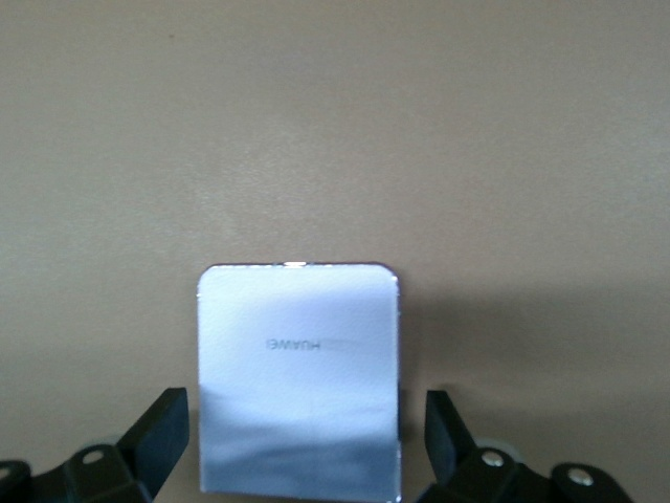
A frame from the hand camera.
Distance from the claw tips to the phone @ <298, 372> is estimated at 23 mm.
